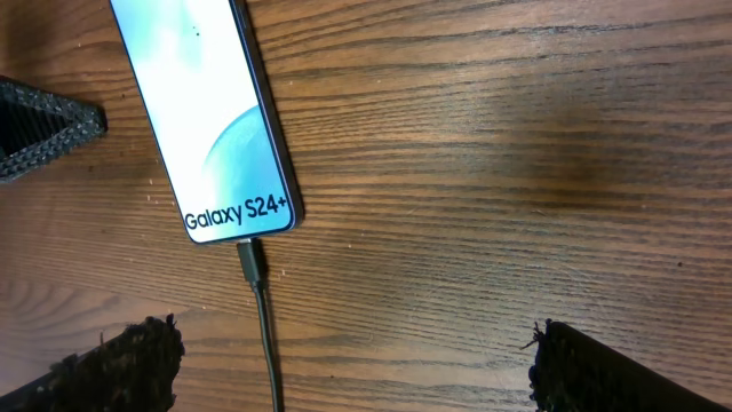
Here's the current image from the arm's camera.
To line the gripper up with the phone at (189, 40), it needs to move 8 centimeters left.
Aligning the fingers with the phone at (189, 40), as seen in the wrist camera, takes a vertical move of 7 centimeters up.
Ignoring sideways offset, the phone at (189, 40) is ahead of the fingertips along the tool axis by 11 centimeters.
